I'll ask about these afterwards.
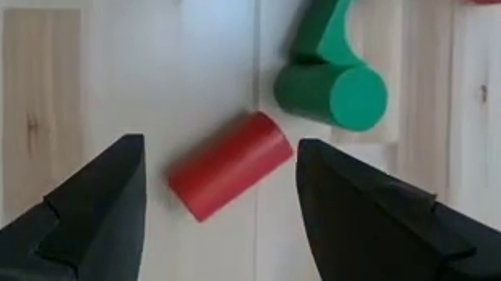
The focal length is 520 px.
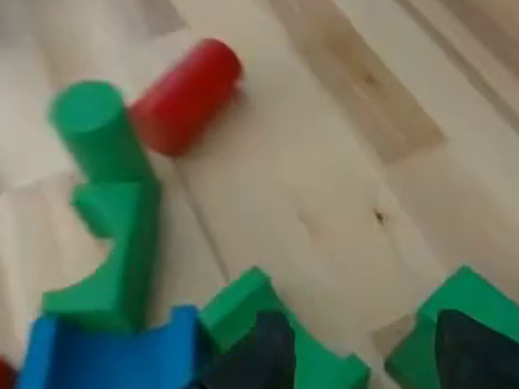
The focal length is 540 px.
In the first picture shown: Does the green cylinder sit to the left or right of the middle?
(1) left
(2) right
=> 2
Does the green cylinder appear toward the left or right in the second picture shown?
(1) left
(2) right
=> 1
